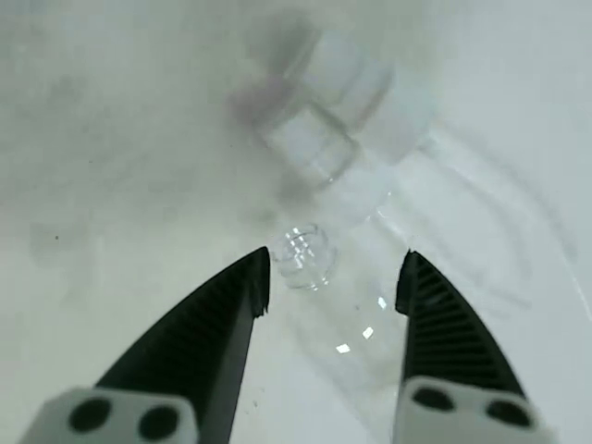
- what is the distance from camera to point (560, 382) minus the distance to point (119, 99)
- 5.5 cm behind.
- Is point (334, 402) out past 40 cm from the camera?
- No
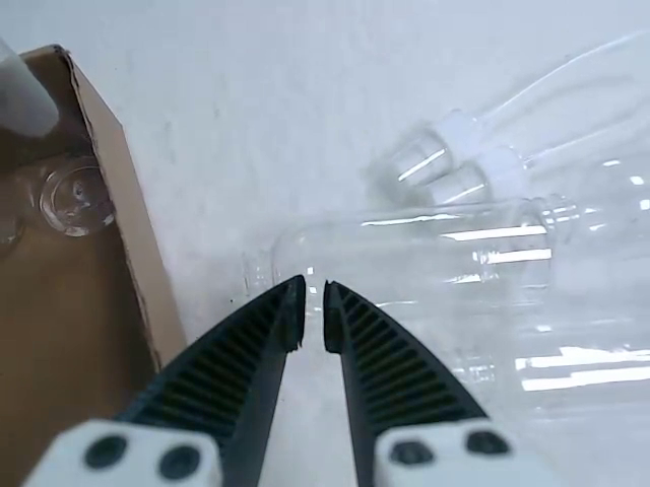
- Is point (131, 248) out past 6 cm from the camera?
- Yes
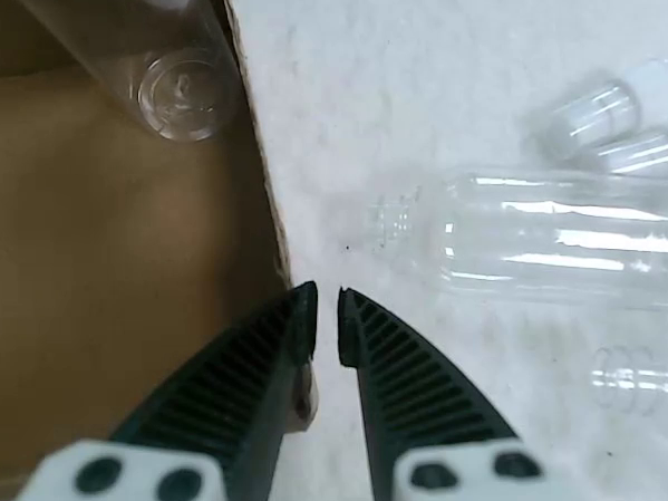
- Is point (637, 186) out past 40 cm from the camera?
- No
